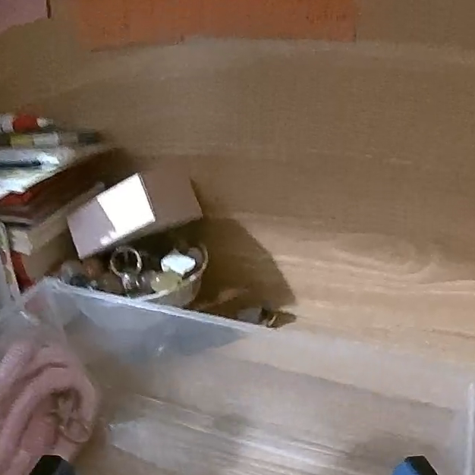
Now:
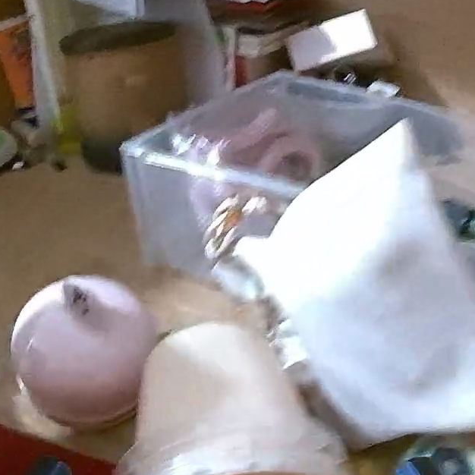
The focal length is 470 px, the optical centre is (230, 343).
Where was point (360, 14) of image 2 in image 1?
[137, 180]
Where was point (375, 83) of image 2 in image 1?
[169, 256]
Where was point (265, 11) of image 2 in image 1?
[26, 202]
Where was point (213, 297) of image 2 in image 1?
out of view
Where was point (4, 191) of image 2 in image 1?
out of view
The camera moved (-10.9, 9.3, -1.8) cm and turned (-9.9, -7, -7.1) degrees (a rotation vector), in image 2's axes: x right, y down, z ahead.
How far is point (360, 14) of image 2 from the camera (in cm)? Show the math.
Same point in image 1: (137, 180)
Lens distortion: too large to triangulate
Depth by eye ≈ 28.3 cm
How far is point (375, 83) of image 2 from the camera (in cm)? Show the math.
Same point in image 1: (169, 256)
Lens distortion: too large to triangulate
Depth by eye ≈ 32.6 cm
